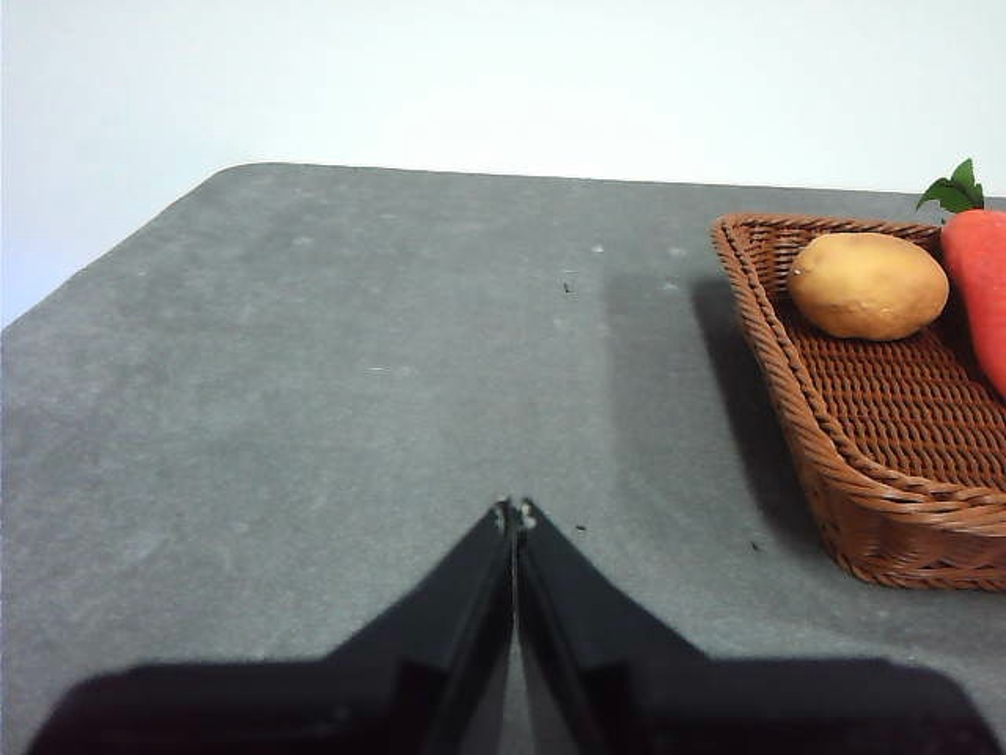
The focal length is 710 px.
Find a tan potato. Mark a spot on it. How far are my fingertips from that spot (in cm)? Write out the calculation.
Where the fingertips would meet: pixel (514, 522), depth ≈ 13.3 cm
Tan potato: pixel (874, 287), depth ≈ 39.2 cm
Forward = object depth - fingertip depth = 39.2 - 13.3 = 25.9 cm
Right of the fingertips ≈ 19.7 cm
Down from the fingertips ≈ -7.7 cm
Straight-line distance = √(forward² + right² + down²) = √(25.9² + 19.7² + (-7.7)²) = 33.4 cm
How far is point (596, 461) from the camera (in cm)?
33.7
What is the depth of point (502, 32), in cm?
66.9
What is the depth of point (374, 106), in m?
0.708
